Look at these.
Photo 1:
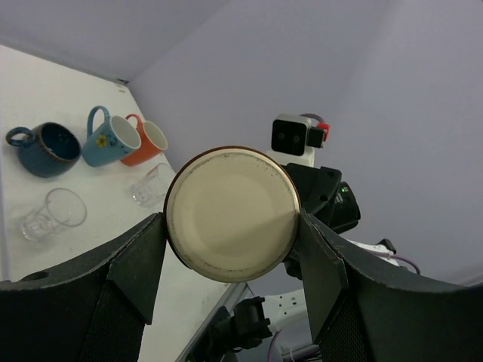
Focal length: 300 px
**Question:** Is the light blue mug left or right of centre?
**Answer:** Left

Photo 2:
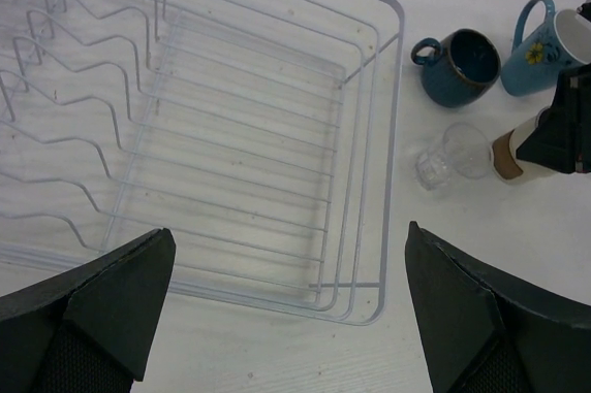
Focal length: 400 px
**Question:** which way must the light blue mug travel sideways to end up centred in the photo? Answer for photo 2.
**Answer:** Left

